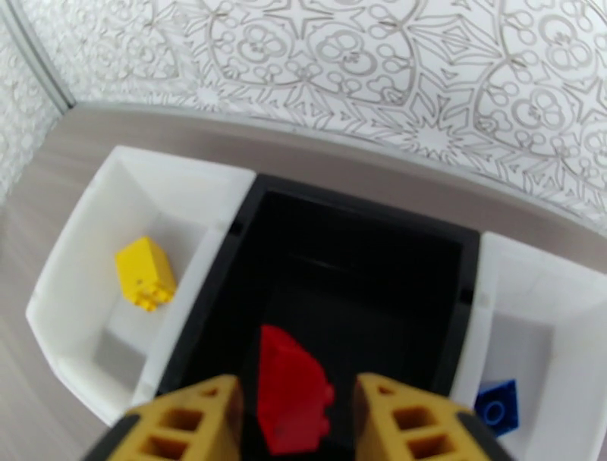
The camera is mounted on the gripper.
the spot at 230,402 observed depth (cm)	7.3
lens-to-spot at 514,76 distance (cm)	16.7
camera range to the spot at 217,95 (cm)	32.1
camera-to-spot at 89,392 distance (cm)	14.9
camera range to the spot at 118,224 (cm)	21.0
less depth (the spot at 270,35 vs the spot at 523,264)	spot at 523,264
